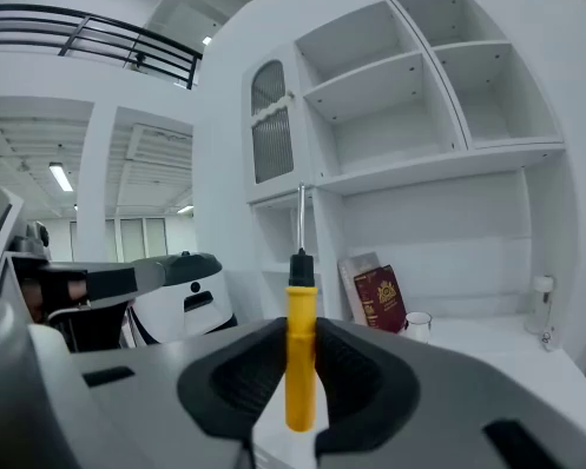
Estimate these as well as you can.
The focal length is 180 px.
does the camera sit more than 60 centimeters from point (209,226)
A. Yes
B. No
A
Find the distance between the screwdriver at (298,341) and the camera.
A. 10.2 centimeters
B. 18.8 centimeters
A
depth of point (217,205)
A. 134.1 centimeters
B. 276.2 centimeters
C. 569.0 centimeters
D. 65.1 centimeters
A
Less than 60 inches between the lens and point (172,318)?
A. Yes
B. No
A
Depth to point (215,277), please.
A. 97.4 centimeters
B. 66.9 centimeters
A
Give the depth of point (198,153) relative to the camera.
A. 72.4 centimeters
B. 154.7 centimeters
B
